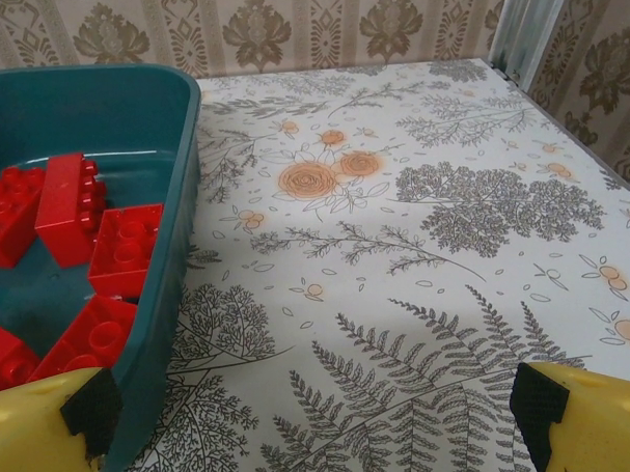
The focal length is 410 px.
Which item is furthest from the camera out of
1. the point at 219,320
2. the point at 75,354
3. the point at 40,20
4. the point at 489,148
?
the point at 40,20

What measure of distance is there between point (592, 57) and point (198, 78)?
0.385 metres

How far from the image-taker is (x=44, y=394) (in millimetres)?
76

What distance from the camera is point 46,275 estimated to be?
8.47 inches

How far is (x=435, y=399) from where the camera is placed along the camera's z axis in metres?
0.175

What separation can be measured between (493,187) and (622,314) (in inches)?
4.22

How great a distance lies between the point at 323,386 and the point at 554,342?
11.3 cm

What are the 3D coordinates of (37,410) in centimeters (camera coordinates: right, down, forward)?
(-4.8, 3.0, 6.9)

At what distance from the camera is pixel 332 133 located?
1.049 ft

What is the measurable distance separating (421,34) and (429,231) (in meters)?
0.294

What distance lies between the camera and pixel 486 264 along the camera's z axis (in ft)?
0.747

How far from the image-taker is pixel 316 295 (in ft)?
0.698

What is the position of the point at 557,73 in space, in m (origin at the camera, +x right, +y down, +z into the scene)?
(0.252, -0.169, 0.416)

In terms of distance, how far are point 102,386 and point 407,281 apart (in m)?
0.164

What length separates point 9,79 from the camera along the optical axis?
249 mm

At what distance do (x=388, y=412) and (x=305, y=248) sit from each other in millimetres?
100

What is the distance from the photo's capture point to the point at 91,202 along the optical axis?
22.0 cm

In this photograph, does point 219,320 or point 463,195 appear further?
point 463,195

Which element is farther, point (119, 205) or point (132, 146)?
point (132, 146)

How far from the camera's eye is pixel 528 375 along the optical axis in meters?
0.089

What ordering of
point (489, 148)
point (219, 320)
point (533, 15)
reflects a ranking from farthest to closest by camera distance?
point (533, 15) > point (489, 148) > point (219, 320)

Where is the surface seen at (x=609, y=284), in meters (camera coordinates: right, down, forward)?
(0.159, 0.026, 0.218)

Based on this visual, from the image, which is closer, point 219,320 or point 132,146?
point 219,320
